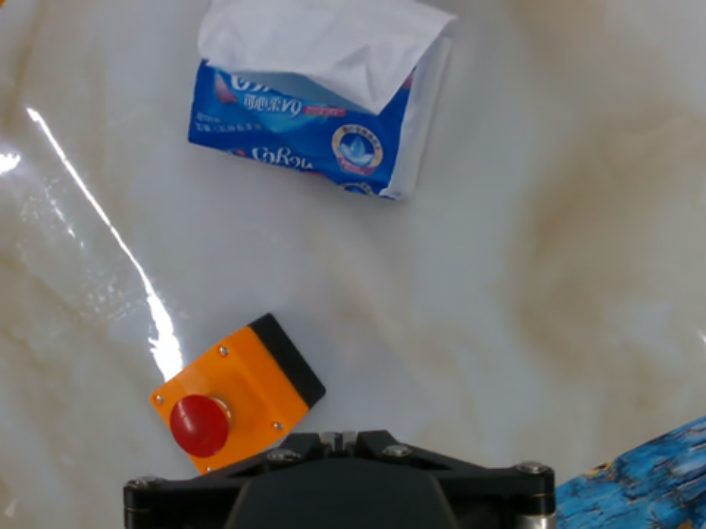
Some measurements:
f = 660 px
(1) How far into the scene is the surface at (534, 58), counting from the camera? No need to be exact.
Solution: Around 37 cm.
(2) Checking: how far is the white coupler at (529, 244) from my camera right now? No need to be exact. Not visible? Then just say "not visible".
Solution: not visible
